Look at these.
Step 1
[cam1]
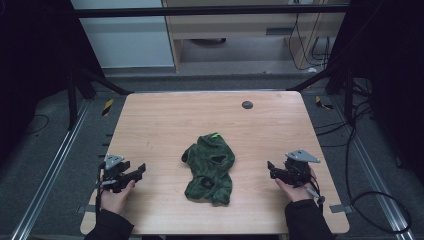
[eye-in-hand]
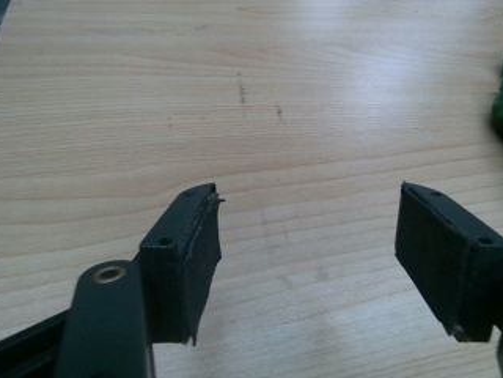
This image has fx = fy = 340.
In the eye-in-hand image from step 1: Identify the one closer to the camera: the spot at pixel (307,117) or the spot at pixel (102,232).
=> the spot at pixel (102,232)
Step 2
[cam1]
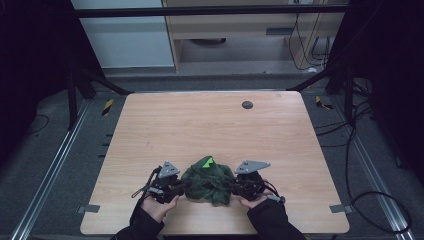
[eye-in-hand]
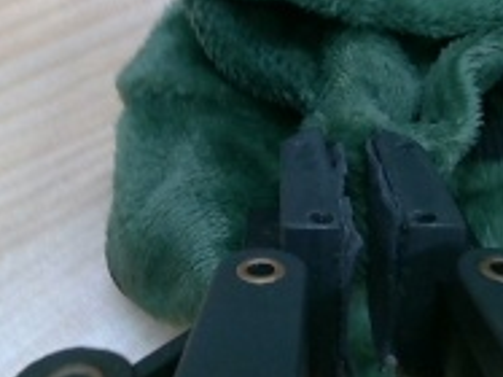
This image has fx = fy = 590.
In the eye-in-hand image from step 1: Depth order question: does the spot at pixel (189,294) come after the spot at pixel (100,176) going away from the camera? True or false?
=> False.
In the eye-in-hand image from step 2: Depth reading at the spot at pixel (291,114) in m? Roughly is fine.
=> 0.12 m, roughly.
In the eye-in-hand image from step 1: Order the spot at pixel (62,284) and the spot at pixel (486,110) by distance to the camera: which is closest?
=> The spot at pixel (62,284) is closest.
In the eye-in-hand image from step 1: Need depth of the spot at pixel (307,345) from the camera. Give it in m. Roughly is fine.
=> Approximately 0.13 m.
